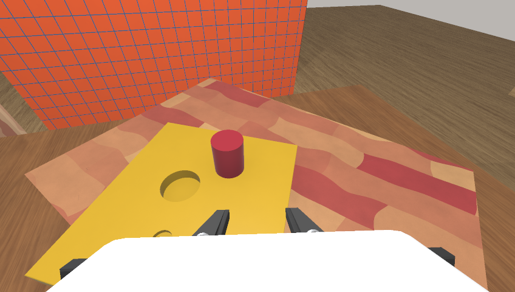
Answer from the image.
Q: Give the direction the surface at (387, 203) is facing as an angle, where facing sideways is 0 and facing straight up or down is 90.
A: 90 deg.
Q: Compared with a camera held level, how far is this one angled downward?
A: 43 deg.
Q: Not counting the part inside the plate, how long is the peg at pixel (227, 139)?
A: 43 millimetres.
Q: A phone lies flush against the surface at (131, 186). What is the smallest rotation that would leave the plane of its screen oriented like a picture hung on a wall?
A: 90 deg.
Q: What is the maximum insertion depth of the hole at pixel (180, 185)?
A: 13 millimetres.
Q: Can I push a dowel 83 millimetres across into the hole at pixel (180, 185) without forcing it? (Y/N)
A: N.
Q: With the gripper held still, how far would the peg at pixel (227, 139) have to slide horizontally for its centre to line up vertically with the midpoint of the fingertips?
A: 113 millimetres.
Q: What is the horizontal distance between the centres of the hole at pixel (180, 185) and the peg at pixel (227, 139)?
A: 58 millimetres.
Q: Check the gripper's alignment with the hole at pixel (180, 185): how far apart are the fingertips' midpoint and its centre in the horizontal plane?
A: 116 millimetres.
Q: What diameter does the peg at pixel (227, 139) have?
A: 34 millimetres.
